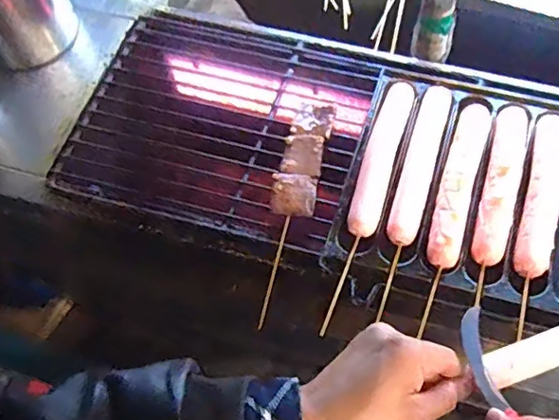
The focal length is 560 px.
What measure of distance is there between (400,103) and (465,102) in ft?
0.206

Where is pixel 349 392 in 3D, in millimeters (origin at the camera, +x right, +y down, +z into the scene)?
(46, 120, 352)

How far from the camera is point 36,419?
1.158 ft

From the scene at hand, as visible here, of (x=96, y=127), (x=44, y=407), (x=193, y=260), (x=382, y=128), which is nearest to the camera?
(x=44, y=407)

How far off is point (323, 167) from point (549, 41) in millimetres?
339

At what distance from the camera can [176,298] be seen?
70.5 centimetres

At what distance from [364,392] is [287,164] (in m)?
0.257

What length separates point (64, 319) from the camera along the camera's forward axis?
0.736 meters

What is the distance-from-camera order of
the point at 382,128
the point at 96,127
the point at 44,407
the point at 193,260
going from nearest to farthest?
the point at 44,407
the point at 382,128
the point at 96,127
the point at 193,260

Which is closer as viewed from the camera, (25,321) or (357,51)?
(357,51)

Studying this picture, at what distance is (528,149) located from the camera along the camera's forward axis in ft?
1.691

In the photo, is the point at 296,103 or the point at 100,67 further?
the point at 100,67

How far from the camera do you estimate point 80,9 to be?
697mm

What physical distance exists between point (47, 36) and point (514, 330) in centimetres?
56.4

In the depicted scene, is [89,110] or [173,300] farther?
[173,300]

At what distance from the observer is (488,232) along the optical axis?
469mm

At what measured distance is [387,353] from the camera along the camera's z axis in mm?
354

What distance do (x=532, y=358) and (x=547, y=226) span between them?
0.423ft

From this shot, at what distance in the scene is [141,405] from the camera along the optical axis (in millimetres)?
359

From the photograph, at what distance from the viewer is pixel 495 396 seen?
37.3cm

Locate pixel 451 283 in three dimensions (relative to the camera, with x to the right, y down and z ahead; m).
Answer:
(0.145, 0.062, 0.458)

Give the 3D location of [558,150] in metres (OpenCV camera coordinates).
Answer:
(0.255, -0.052, 0.509)

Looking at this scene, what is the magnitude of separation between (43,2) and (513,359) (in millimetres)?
571
